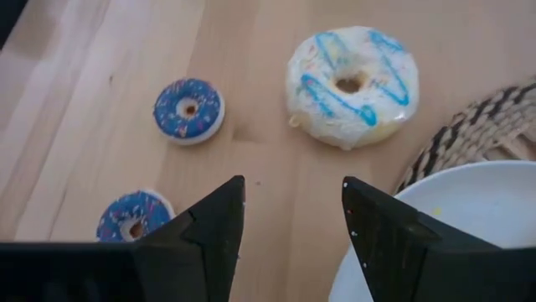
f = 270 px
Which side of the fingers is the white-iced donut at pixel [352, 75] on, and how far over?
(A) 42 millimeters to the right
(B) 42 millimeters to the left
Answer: A
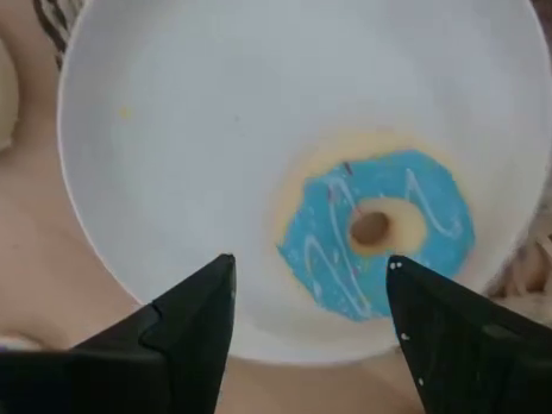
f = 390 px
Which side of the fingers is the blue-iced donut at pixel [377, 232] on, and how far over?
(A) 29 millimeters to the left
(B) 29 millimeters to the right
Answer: B
